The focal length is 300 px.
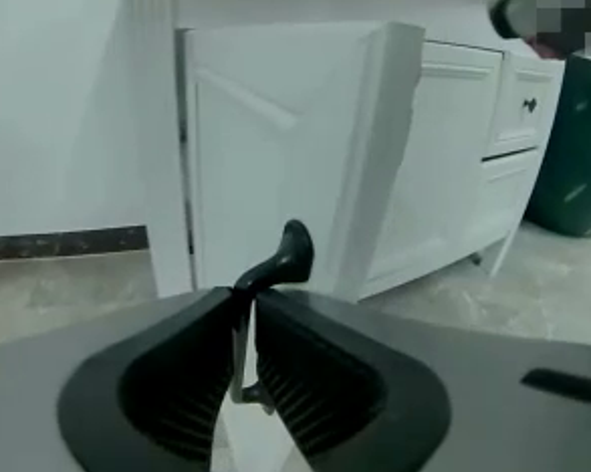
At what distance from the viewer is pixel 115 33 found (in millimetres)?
549

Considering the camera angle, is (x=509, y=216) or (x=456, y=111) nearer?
(x=456, y=111)

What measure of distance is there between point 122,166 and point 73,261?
36.7 cm

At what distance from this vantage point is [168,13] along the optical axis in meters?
0.227

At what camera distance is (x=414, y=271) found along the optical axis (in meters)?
0.727

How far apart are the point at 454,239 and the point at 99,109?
38.16 inches

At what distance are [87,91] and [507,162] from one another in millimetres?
1080

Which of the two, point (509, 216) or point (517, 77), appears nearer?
point (517, 77)

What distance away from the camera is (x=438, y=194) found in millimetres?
607

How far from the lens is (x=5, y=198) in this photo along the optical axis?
26.65 inches

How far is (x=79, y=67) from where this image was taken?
56.3 cm

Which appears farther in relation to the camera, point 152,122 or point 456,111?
point 456,111

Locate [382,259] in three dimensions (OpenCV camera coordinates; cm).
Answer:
(17.6, 5.0, 64.1)

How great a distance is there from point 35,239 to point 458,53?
1.214 metres

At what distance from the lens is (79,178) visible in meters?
0.743

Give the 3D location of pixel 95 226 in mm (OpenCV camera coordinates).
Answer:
(-627, 1, 855)

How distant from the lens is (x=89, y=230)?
0.853 metres
